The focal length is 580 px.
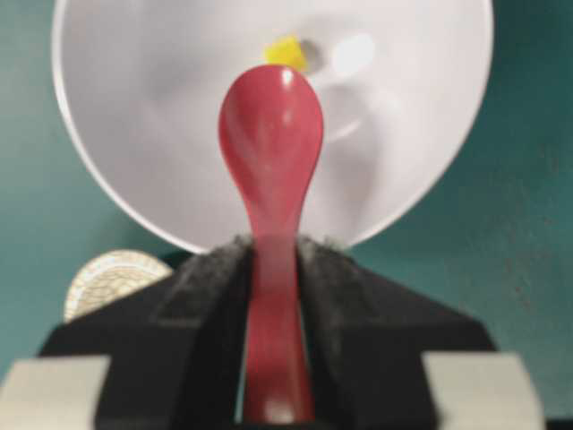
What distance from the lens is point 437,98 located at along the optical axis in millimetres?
214

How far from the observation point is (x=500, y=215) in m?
0.246

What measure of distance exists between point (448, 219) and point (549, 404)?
9.1 cm

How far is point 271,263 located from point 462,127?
8.4 centimetres

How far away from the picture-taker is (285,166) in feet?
0.576

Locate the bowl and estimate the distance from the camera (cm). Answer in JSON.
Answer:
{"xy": [134, 107], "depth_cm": 22.2}

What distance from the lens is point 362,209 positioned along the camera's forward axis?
0.208 meters

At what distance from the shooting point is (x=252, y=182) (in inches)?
6.86

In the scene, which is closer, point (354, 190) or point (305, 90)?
point (305, 90)

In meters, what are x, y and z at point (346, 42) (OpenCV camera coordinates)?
(0.026, -0.075, 0.243)

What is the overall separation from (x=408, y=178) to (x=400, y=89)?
0.047 meters

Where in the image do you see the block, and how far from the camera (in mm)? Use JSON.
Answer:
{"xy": [287, 51], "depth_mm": 233}

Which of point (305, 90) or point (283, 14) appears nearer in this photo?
point (305, 90)

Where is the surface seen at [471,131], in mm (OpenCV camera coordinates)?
(79, -39, 245)

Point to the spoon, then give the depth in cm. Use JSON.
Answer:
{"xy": [270, 134], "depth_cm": 18.0}

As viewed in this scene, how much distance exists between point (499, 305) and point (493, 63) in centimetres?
10.2

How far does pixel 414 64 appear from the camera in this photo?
22.9 centimetres

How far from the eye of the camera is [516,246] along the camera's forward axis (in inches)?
9.70

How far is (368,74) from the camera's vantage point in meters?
0.241

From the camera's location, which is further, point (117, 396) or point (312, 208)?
point (312, 208)
